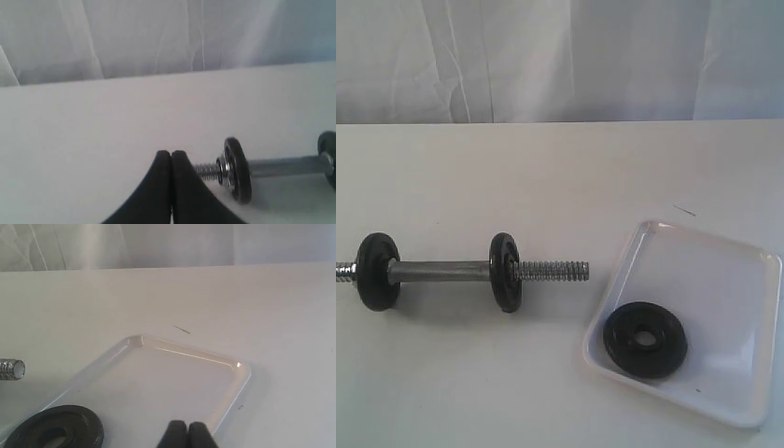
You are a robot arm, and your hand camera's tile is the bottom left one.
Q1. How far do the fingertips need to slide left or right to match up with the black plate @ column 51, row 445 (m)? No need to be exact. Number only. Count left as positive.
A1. +0.13

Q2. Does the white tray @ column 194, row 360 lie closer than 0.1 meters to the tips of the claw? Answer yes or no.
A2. No.

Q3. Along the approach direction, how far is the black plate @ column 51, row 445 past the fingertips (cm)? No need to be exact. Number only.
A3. 17

